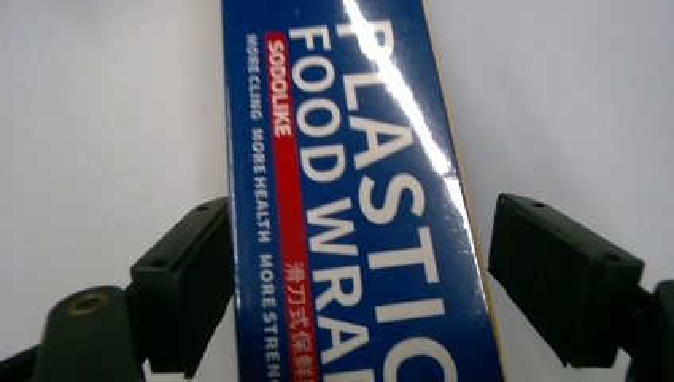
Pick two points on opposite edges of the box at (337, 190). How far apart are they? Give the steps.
Actual size ≈ 5.2 cm
Opposite edges: (232, 195), (463, 186)
Size in the image = √((463 - 232)² + (195 - 186)²) = 231 px
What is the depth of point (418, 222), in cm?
7.5
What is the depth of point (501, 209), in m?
0.089
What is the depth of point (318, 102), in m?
0.081
